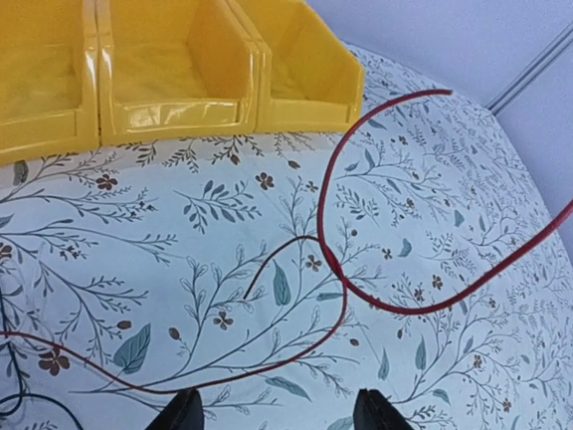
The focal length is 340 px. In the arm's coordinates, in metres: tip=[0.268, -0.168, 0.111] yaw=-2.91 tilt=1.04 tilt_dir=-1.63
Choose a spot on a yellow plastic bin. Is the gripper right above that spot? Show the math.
Yellow plastic bin: at (178, 59)
Where the gripper would land: (201, 407)
Error right in the picture ≈ -0.064 m
Error up in the picture ≈ 0.309 m
Picture right, in the arm's axes = (cos(yaw), sin(yaw)) = (cos(-2.91), sin(-2.91)) = (-0.973, -0.230)
Picture up, in the arm's axes = (-sin(yaw), cos(yaw)) = (0.230, -0.973)
Move = error right * picture right + error up * picture up = -0.064 * (-0.973, -0.230) + 0.309 * (0.230, -0.973) = (0.133, -0.286) m
New position = tip + move = (0.268, -0.168) + (0.133, -0.286) = (0.401, -0.454) m
Distance to move = sqrt(0.133^2 + (-0.286)^2) = 0.315 m
Lined up (within 0.02 m)? 0.315 >= 0.02, so no
